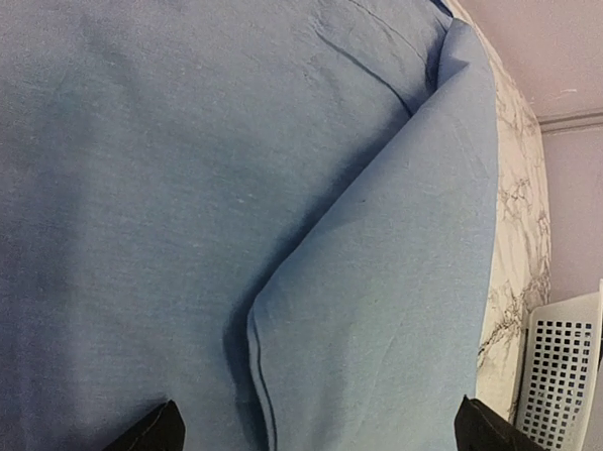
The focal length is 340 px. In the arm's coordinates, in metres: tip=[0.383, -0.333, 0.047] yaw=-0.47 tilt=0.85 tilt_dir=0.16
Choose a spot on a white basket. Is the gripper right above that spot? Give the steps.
White basket: pixel (565, 335)
Where the gripper would land: (268, 400)
Error right in the picture ≈ 0.388 m
Error up in the picture ≈ -0.051 m, after correcting for the viewing angle (in raw pixels, the point is above the landing spot)
Picture right, in the arm's axes = (cos(yaw), sin(yaw)) = (cos(-0.47), sin(-0.47)) = (0.892, -0.453)
Picture up, in the arm's axes = (-sin(yaw), cos(yaw)) = (0.453, 0.892)
Move = error right × picture right + error up × picture up = 0.388 × (0.892, -0.453) + (-0.051) × (0.453, 0.892) = (0.323, -0.221) m
New position = tip + move = (0.383, -0.333) + (0.323, -0.221) = (0.706, -0.554) m
Distance to move = √(0.323² + (-0.221)²) = 0.391 m
Lined up (within 0.02 m)? 0.391 ≥ 0.02, so no
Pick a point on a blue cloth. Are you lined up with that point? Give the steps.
Blue cloth: pixel (174, 140)
Where the gripper would land: (268, 400)
Error right in the picture ≈ -0.032 m
Error up in the picture ≈ 0.088 m
Picture right, in the arm's axes = (cos(yaw), sin(yaw)) = (cos(-0.47), sin(-0.47)) = (0.892, -0.453)
Picture up, in the arm's axes = (-sin(yaw), cos(yaw)) = (0.453, 0.892)
Move = error right × picture right + error up × picture up = -0.032 × (0.892, -0.453) + 0.088 × (0.453, 0.892) = (0.011, 0.093) m
New position = tip + move = (0.383, -0.333) + (0.011, 0.093) = (0.394, -0.240) m
Distance to move = √(0.011² + 0.093²) = 0.094 m
Lined up (within 0.02 m)? 0.094 ≥ 0.02, so no
